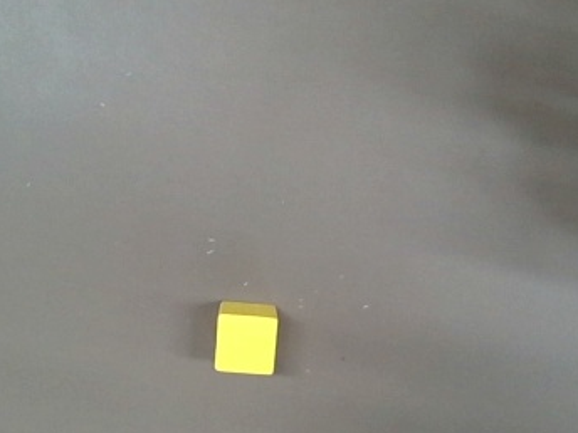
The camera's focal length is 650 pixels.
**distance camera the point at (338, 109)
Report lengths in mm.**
Roughly 573 millimetres.

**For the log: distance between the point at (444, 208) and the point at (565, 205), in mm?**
Roughly 110 millimetres.

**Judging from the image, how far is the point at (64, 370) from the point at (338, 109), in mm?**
Roughly 340 millimetres.

